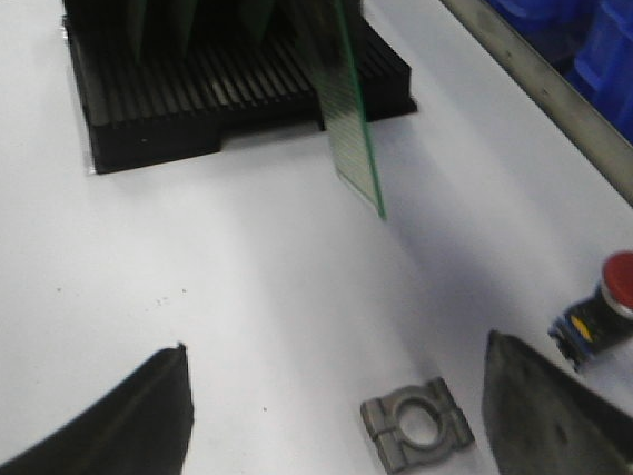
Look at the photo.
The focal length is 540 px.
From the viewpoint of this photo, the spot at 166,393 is 0.101 m away.
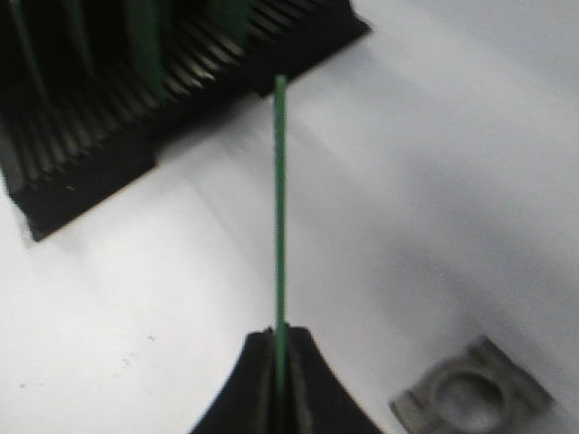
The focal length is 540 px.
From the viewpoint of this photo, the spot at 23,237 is 0.344 m away.
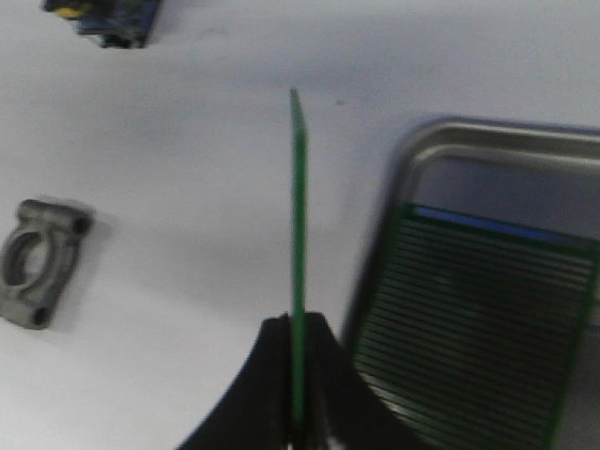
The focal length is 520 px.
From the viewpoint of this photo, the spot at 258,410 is 0.078 m away.
